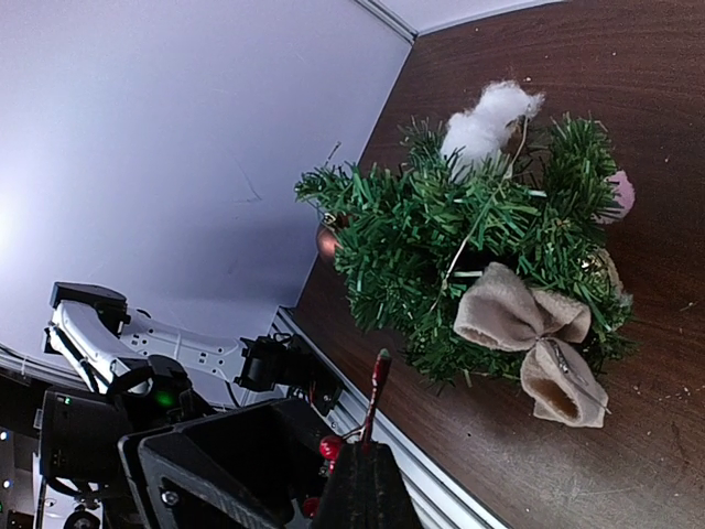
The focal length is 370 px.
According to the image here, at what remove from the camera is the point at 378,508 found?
6.3 cm

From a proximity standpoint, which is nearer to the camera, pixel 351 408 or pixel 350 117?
pixel 351 408

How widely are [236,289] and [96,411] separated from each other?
23.34 inches

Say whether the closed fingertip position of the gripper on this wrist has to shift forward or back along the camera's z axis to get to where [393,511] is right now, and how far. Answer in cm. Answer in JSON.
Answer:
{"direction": "back", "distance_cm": 3.0}

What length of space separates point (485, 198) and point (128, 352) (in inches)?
13.15

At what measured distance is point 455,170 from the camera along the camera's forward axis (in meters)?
0.170

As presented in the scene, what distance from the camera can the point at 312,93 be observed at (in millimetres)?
732

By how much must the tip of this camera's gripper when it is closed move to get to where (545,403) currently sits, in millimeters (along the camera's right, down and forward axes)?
(81, 8, 51)

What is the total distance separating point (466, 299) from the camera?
6.55 inches

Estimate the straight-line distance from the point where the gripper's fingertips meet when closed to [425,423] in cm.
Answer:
38.0

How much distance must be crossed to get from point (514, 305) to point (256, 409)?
0.135m

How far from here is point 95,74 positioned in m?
0.507

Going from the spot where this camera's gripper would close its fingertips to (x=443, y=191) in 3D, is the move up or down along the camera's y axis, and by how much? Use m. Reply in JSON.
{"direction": "up", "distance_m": 0.086}

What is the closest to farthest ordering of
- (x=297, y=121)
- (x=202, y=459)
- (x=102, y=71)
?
(x=202, y=459)
(x=102, y=71)
(x=297, y=121)

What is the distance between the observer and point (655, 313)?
264mm

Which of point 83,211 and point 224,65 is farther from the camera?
point 224,65

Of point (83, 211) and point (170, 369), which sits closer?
point (170, 369)

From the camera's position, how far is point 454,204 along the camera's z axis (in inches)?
6.47

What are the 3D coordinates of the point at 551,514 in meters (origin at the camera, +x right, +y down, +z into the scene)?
(0.187, 0.243, 0.271)

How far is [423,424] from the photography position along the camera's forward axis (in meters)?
0.433

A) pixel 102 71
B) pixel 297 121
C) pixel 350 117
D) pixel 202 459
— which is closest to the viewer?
pixel 202 459

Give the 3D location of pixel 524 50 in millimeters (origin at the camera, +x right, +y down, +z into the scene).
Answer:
(263, -334, 484)

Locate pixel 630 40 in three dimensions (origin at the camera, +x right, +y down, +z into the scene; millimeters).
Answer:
(355, -288, 335)

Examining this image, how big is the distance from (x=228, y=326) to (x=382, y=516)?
768 millimetres

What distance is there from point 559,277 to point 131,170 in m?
0.700

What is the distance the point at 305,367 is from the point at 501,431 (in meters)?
0.368

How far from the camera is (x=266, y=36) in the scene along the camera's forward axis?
0.650 m
